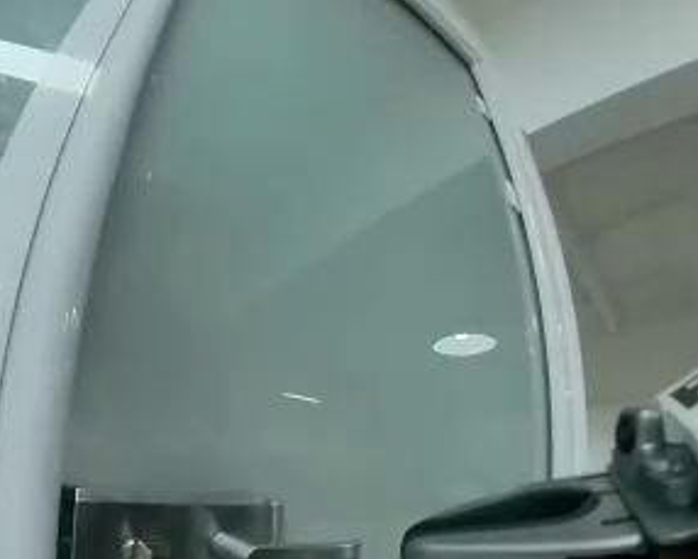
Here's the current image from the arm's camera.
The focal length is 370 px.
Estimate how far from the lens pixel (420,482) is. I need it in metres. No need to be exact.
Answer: roughly 0.38m
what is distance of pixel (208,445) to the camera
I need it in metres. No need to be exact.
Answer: roughly 0.23m
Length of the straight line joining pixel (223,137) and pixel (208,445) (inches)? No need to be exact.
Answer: roughly 11in
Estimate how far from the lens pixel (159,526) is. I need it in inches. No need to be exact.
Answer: roughly 6in
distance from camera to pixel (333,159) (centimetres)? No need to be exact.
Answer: roughly 47cm
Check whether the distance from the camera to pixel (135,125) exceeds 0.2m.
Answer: yes
